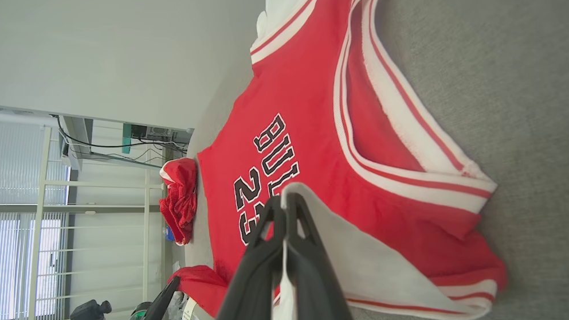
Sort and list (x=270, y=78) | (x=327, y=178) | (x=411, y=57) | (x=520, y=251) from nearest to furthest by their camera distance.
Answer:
(x=520, y=251) < (x=411, y=57) < (x=327, y=178) < (x=270, y=78)

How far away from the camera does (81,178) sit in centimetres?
206.2

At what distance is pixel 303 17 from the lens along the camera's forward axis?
25.6 cm

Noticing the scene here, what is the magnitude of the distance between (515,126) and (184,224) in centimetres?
55.3

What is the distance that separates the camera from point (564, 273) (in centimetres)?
10.2

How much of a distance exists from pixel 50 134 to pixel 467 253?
8.295 feet

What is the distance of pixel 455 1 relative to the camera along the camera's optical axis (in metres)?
0.156

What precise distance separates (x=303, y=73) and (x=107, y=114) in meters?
1.067

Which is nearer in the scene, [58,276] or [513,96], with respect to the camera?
[513,96]

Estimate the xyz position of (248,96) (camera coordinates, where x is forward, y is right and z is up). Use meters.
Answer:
(0.367, -0.047, 0.081)

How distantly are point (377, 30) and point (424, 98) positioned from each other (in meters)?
0.068

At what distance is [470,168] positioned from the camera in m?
0.134

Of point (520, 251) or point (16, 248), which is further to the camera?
point (16, 248)

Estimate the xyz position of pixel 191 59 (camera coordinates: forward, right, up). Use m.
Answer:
(0.842, -0.275, 0.293)

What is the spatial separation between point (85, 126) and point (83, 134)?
1.72 inches

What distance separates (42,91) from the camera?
2.997ft

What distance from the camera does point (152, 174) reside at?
92.24 inches

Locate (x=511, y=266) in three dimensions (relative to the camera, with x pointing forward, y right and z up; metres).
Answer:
(0.117, 0.098, -0.046)

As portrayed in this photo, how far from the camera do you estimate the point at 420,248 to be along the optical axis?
15.0 centimetres

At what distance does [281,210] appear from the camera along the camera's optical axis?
9.4cm

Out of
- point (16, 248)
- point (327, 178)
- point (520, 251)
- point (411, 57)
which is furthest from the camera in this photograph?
point (16, 248)

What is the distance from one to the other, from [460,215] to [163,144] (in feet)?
6.207

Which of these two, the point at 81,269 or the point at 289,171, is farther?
the point at 81,269
